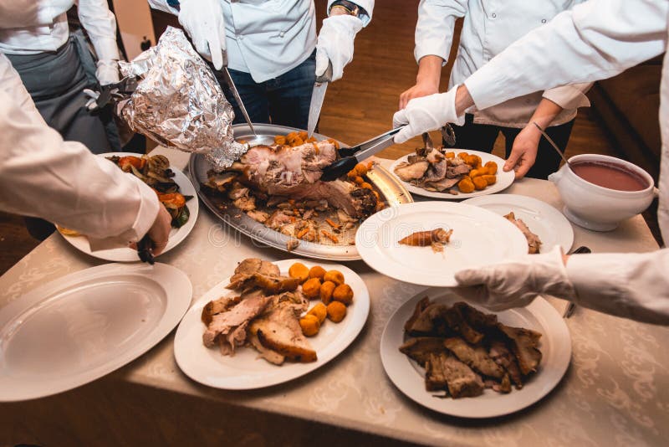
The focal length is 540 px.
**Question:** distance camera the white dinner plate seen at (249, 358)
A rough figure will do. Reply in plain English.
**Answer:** The white dinner plate seen at (249, 358) sits 78 cm from the camera.

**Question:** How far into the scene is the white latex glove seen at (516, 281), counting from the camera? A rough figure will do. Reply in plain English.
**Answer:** The camera is separated from the white latex glove seen at (516, 281) by 69 cm.

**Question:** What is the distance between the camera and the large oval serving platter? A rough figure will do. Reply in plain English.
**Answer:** Along the camera's viewing axis, the large oval serving platter is 97 cm out.

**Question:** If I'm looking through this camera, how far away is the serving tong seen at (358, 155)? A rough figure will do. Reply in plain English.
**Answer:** The estimated depth of the serving tong seen at (358, 155) from the camera is 100 cm.

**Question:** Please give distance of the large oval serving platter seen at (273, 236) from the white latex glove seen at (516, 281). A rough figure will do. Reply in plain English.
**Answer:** The real-world distance between the large oval serving platter seen at (273, 236) and the white latex glove seen at (516, 281) is approximately 45 cm.

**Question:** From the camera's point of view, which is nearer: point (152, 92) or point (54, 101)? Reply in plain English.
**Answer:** Point (152, 92) and point (54, 101) differ in depth, and the closer of them is point (152, 92).

